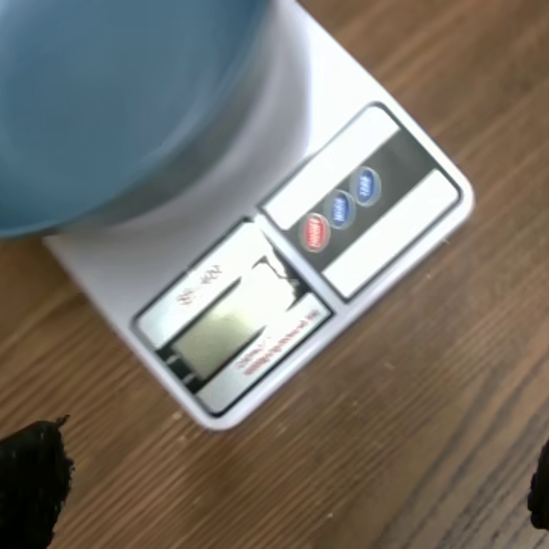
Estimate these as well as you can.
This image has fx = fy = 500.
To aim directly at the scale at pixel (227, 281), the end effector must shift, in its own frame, down.
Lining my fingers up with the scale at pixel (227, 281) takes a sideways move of 3.4 cm to the left.
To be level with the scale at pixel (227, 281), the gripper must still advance 11.5 cm.
